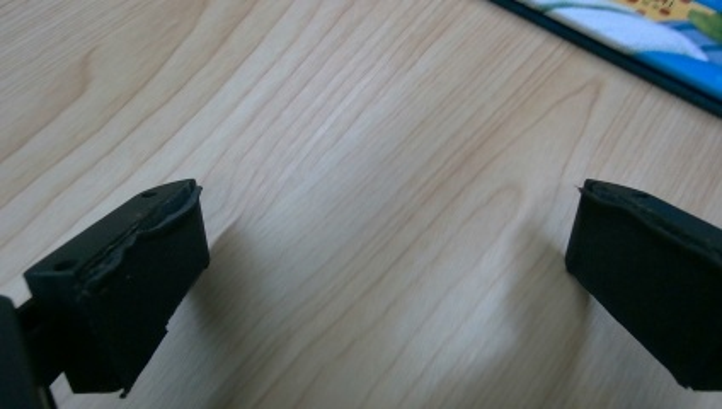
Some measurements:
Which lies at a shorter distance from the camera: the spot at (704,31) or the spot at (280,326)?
the spot at (280,326)
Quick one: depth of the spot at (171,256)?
around 7.1 centimetres
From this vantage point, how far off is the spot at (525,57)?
around 12.2 centimetres
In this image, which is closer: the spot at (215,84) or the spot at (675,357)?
the spot at (675,357)
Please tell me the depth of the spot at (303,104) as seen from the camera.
around 11.4 centimetres
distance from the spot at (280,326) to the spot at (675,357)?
around 7.9 centimetres
